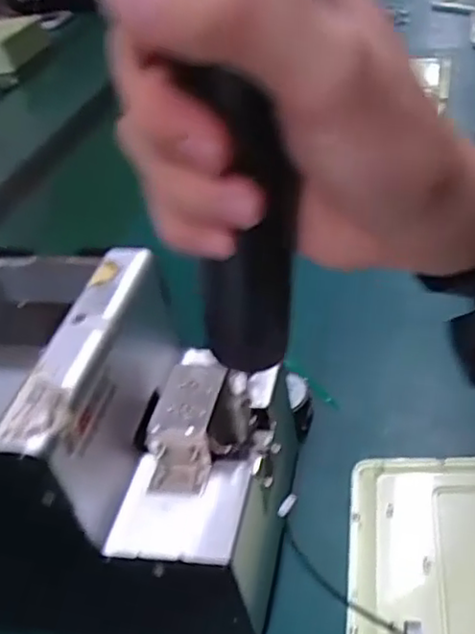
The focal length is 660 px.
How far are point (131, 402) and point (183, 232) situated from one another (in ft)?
0.488

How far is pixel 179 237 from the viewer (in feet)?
0.690

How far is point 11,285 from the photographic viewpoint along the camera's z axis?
1.145 ft

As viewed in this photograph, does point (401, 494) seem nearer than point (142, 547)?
No

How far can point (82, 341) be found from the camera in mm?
279

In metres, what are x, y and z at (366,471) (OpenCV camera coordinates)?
(0.073, 0.087, 0.361)

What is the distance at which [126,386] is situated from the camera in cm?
33.8

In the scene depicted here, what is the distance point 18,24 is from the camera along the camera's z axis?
44.14 inches

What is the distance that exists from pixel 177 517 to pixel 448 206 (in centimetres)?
17.1

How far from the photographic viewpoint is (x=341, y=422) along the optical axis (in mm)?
411

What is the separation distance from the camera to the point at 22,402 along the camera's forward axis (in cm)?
25.3

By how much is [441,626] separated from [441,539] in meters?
0.044

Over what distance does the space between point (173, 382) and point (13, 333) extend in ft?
0.324

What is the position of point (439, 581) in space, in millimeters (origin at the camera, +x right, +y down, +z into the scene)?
(96, 125, 300)

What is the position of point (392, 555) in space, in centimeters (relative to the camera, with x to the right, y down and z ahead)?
(7.8, 11.8, 31.7)

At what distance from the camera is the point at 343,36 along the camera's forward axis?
16.5cm

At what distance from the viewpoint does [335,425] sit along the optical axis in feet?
1.343

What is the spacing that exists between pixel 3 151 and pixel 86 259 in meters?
0.927
